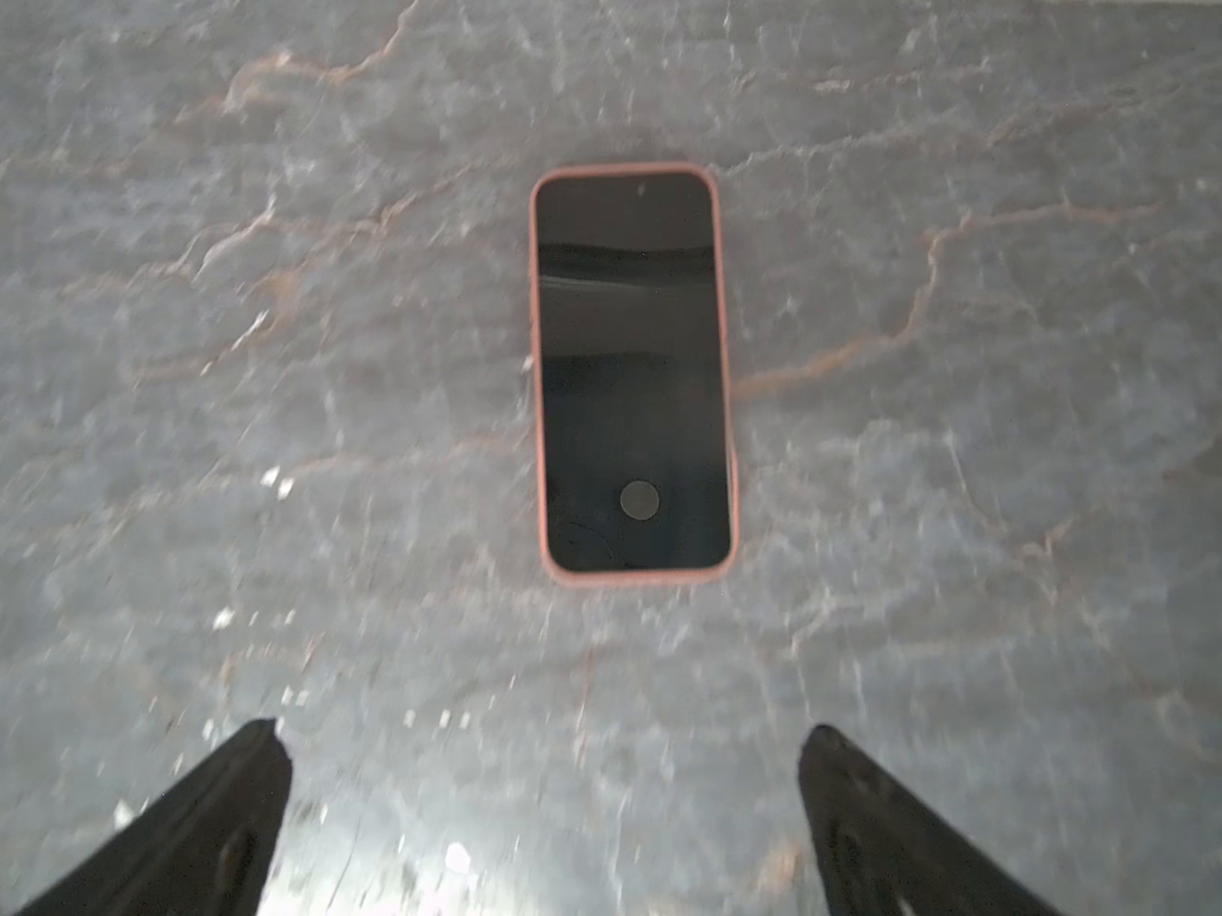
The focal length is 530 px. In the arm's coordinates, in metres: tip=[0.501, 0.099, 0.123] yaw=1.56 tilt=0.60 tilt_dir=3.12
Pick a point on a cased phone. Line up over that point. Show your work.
Cased phone: pixel (636, 374)
Going straight down, the gripper lands at: (547, 626)
Offset right in the picture ≈ 0.034 m
Offset up in the picture ≈ 0.092 m
Picture right, in the arm's axes = (cos(yaw), sin(yaw)) = (cos(1.56), sin(1.56)) = (0.011, 1.000)
Picture up, in the arm's axes = (-sin(yaw), cos(yaw)) = (-1.000, 0.011)
Move = offset right × picture right + offset up × picture up = 0.034 × (0.011, 1.000) + 0.092 × (-1.000, 0.011) = (-0.092, 0.035) m
Goal = tip + move = (0.501, 0.099) + (-0.092, 0.035) = (0.409, 0.134) m
Distance to move = √((-0.092)² + 0.035²) = 0.098 m
Already lined up (within 0.02 m)? 0.098 ≥ 0.02, so no
